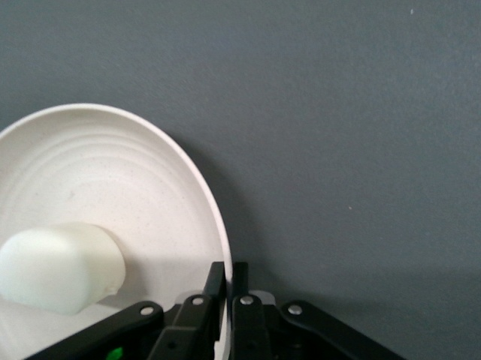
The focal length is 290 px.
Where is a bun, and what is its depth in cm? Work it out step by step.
Location: (60, 266)
Edges: (63, 224), (63, 314)
Size in the image = 314 - 224 = 90 px
True size ≈ 4.8 cm
Distance from the camera = focal length * true size / size in the image = 290 * 4.8 / 90 = 15.5 cm
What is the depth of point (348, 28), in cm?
16.3
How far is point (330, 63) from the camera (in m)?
0.165
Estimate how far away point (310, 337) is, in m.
0.098
